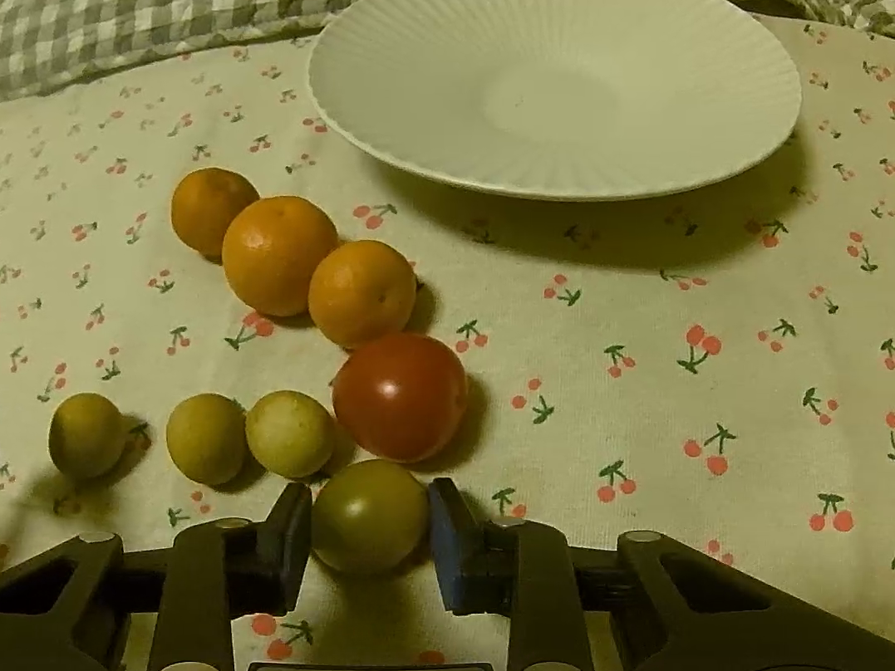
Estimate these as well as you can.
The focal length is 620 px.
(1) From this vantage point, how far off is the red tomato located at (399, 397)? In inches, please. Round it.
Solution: ~7 in.
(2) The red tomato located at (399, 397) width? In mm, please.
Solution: ~37 mm.
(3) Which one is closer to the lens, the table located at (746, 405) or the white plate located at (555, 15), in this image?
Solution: The table.
